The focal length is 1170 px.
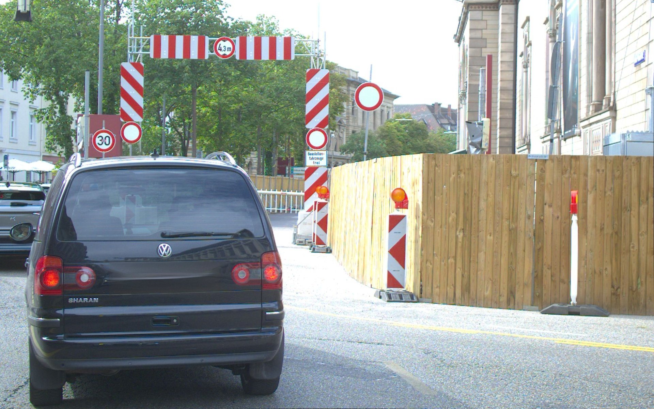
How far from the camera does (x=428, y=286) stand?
1579 cm

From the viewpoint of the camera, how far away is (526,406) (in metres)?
8.32

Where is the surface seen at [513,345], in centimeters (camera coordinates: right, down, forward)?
(185, 141, 1141)

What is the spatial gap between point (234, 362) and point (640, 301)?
8547 mm

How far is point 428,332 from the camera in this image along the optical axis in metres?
12.4

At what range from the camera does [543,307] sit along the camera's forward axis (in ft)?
49.0

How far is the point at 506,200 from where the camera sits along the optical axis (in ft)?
49.9

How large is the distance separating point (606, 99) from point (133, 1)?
30912 mm

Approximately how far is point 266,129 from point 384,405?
174 feet

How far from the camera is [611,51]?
26402 mm

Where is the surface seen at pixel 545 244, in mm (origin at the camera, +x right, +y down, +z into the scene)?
(2819, 564, 14931)

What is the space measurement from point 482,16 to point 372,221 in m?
32.1

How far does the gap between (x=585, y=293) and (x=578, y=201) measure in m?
1.18

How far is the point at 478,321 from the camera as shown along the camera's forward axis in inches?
537

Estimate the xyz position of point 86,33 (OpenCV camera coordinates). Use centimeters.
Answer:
(-1047, -729, 5134)

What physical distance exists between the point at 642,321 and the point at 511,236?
6.61 feet

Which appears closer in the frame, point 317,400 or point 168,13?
point 317,400

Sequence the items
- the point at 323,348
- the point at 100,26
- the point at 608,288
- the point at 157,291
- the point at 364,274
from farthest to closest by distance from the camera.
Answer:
the point at 100,26 → the point at 364,274 → the point at 608,288 → the point at 323,348 → the point at 157,291

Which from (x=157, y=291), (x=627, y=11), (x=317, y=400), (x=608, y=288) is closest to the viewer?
(x=157, y=291)

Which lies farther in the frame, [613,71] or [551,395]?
[613,71]

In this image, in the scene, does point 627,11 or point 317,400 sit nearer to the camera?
point 317,400

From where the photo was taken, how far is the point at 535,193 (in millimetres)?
15046

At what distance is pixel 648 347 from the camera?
11.5m
